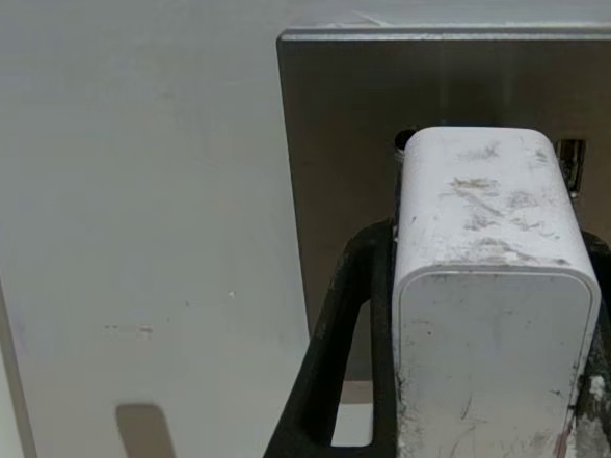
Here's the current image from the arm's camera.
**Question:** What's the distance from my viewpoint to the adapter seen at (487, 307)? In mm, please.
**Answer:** 93

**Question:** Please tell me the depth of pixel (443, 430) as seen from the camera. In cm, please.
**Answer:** 10.7

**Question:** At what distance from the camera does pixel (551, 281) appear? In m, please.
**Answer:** 0.090

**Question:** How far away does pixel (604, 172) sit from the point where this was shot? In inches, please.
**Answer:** 5.3

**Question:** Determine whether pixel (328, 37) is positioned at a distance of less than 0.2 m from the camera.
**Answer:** yes

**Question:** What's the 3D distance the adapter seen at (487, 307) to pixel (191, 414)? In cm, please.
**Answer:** 12.5

